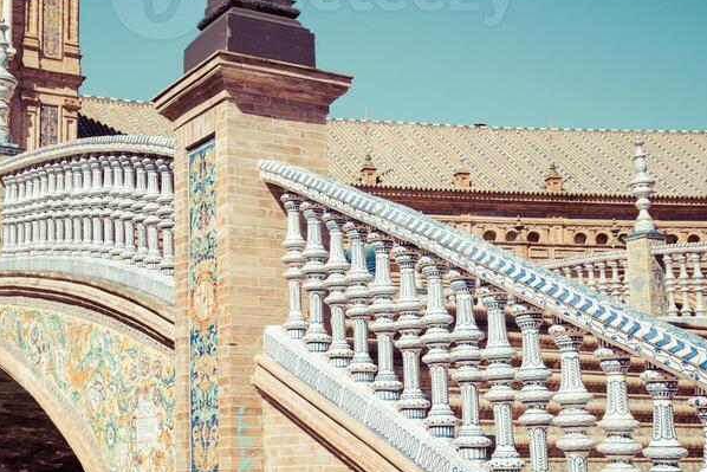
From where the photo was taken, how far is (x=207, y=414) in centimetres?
640

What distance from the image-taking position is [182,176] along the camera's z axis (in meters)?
6.99

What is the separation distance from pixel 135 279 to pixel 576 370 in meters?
3.97

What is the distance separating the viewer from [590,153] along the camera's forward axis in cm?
4190

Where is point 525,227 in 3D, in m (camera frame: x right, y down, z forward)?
(5.70, -0.24, 36.73)

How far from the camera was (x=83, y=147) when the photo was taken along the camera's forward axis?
890 centimetres

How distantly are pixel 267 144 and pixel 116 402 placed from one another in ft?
8.24

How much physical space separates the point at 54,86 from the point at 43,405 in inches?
1097

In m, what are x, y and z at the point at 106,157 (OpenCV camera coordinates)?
(-2.05, -0.65, 8.72)

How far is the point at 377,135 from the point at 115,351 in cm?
3228

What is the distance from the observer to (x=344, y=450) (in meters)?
5.57

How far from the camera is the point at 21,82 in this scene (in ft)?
112

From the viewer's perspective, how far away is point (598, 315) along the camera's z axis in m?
4.53

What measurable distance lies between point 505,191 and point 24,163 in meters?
28.5

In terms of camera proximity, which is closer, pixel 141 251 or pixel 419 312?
pixel 419 312

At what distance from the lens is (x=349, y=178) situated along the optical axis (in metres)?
36.9

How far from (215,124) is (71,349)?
3044 millimetres

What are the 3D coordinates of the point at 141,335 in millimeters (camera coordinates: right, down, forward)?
(-1538, 717, 7566)

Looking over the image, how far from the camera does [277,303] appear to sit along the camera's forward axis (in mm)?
6470

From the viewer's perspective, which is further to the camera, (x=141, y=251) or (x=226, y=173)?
(x=141, y=251)

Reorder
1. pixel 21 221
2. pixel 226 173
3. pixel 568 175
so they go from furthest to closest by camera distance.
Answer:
1. pixel 568 175
2. pixel 21 221
3. pixel 226 173

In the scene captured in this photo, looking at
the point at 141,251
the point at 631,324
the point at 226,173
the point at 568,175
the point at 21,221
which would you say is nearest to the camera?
the point at 631,324

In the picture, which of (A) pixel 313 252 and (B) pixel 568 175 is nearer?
(A) pixel 313 252
